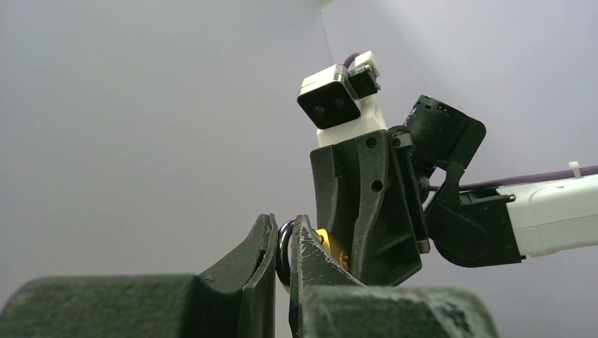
how far away is the surface at x=582, y=172 from the camera in this shot
Options: 3.4 in | 9.5 in | 6.7 in | 4.8 in
9.5 in
Report the depth value at the surface at x=278, y=44.
Options: 55.1 in | 27.1 in | 13.4 in
27.1 in
Is the surface at x=375, y=46 more in the foreground than the surface at x=183, y=253?
Options: No | Yes
No
